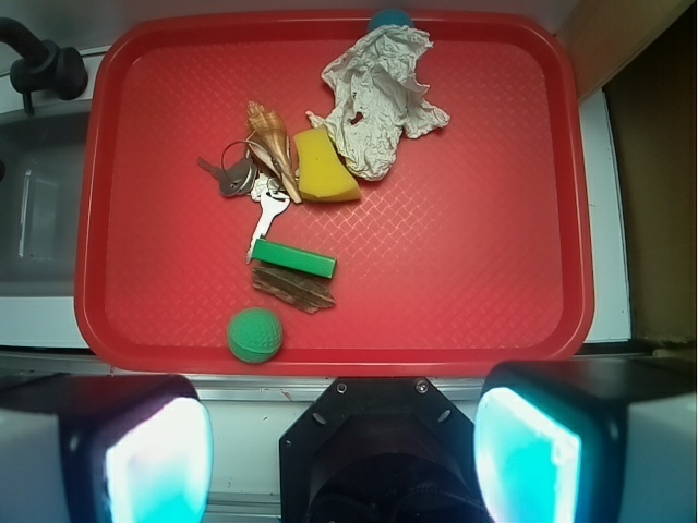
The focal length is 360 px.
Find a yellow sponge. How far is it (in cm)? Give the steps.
Pixel: (323, 174)
Endpoints: (324, 128), (330, 202)
Apparent size = √((330 − 324)² + (202 − 128)²) = 74 px
Actual size ≈ 6.5 cm
Distance from the camera = focal length × actual size / apparent size = 360 × 6.5 / 74 = 31.6 cm
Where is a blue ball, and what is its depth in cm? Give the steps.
Pixel: (389, 19)
Endpoints: (370, 20), (410, 17)
Apparent size = √((410 − 370)² + (20 − 17)²) = 40 px
Actual size ≈ 3.6 cm
Distance from the camera = focal length × actual size / apparent size = 360 × 3.6 / 40 = 32.4 cm
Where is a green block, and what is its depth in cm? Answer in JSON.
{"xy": [292, 257], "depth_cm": 29.4}
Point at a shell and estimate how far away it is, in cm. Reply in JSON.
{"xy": [271, 136], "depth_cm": 30.5}
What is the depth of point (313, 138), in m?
0.31
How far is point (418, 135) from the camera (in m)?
0.31
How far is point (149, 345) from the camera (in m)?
0.31
